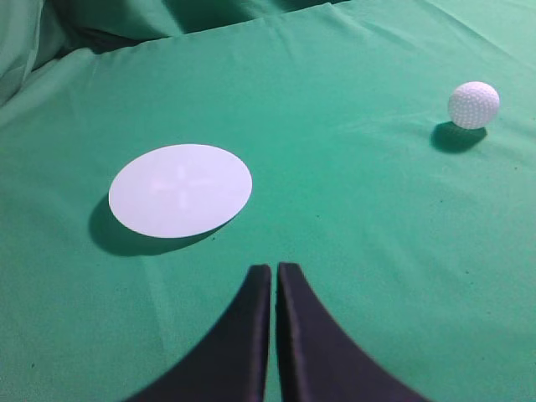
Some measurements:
**Of two statements, 'the ball is left of the centre' and 'the ball is right of the centre', which is false, the second or the first?**
the first

**When the plate @ column 180, row 191 is dragged toward the photo's centre, which side of it leads, right or left?**
right

**With sorted(objs, key=lambda o: o.x), would the ball appear before or after a detection at the image's centre column?**
after

